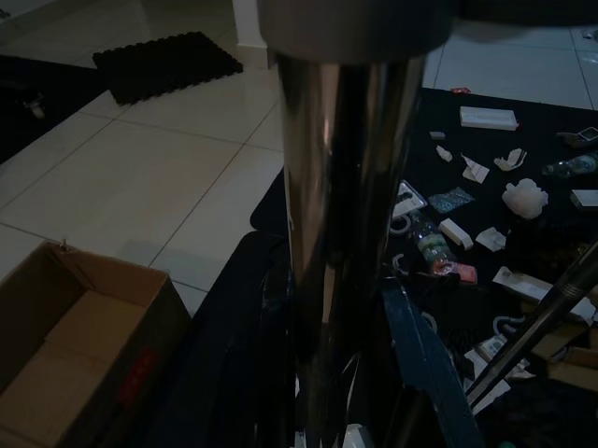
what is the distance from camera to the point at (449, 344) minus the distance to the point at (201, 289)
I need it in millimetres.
-124

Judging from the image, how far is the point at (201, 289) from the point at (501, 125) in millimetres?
1086

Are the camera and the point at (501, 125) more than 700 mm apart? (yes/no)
Yes.

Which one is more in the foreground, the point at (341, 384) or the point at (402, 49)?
point at (402, 49)

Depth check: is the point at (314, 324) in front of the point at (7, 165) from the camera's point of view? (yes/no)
Yes.

